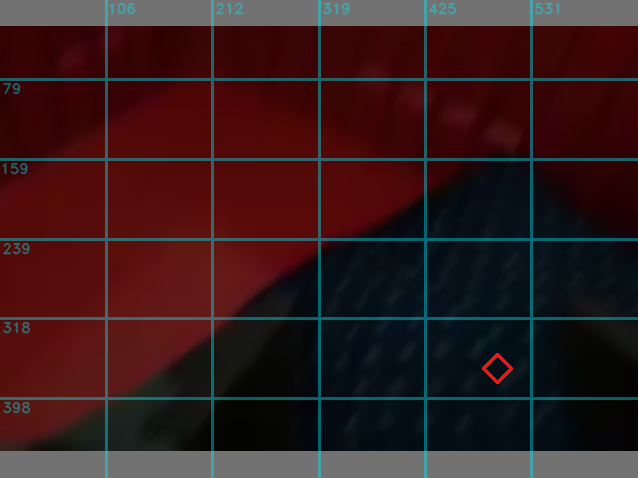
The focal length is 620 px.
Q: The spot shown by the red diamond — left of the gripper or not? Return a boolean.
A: false
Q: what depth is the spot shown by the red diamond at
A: 260mm
